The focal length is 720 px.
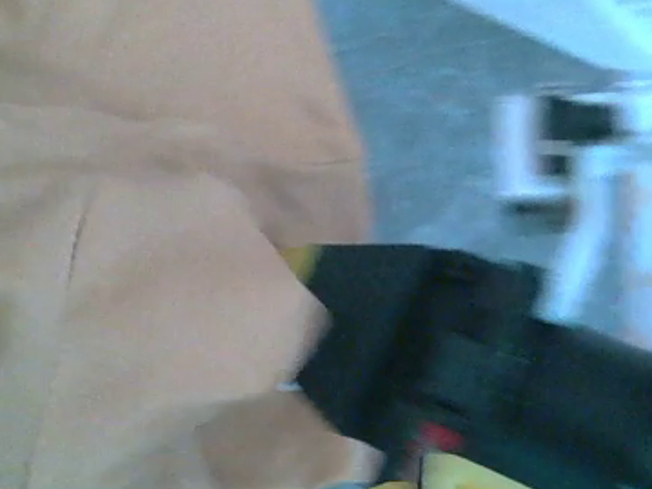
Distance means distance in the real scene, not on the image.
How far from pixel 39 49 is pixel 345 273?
0.126 metres

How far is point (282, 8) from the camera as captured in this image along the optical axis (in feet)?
1.016

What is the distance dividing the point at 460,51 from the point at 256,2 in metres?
0.139

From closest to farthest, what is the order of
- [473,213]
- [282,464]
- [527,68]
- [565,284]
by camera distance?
[565,284] → [282,464] → [473,213] → [527,68]

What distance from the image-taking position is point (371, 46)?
0.345 meters

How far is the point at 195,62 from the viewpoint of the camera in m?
0.281

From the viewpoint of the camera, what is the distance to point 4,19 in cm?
23.6

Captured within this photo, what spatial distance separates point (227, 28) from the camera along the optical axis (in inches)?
11.46

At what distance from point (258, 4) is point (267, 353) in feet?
0.519

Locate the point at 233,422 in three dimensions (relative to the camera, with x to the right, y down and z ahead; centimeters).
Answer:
(-3.5, 7.0, 28.7)

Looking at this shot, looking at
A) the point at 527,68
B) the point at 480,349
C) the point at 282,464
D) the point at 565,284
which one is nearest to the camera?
the point at 480,349

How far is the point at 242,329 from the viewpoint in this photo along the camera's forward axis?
22.0 centimetres

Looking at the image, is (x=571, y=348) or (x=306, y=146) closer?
(x=571, y=348)

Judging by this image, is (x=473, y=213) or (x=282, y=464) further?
(x=473, y=213)

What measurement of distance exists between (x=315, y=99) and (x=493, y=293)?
0.546ft

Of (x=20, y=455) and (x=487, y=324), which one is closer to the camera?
(x=487, y=324)

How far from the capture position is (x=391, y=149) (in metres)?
0.354

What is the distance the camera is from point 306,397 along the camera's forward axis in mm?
208

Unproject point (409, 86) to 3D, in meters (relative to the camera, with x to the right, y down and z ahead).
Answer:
(0.043, -0.081, 0.364)

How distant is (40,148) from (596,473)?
0.190m

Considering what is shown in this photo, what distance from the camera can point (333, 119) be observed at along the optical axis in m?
0.328

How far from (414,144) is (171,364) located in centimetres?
19.4

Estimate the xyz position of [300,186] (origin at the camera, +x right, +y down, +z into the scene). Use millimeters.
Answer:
(-10, -25, 316)
